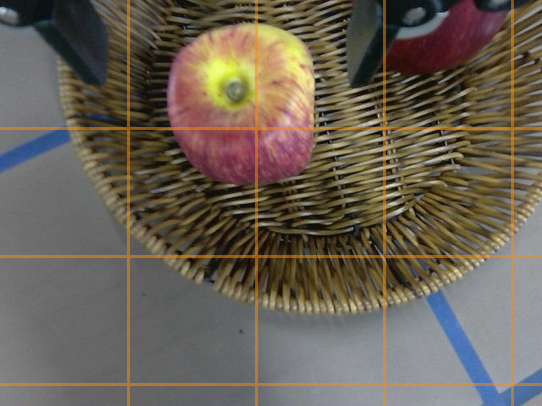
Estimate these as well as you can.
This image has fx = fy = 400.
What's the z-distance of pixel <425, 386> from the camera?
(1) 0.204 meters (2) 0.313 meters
(1) 0.204 meters
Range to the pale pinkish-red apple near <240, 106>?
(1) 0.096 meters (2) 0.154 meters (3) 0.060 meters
(2) 0.154 meters
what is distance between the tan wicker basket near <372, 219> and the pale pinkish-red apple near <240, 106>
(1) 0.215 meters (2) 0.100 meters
(2) 0.100 meters
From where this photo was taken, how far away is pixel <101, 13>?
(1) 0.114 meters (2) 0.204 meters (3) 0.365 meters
(2) 0.204 meters
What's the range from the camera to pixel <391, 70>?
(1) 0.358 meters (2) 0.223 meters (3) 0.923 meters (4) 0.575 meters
(2) 0.223 meters
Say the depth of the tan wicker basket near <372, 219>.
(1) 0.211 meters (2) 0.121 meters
(1) 0.211 meters
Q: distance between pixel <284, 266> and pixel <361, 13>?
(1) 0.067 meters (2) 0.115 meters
(2) 0.115 meters
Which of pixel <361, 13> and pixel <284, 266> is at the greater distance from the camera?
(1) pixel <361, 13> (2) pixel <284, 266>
(2) pixel <284, 266>
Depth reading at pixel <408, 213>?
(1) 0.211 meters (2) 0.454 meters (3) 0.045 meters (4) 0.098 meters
(1) 0.211 meters
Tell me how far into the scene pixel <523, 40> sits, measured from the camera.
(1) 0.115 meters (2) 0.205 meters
(2) 0.205 meters
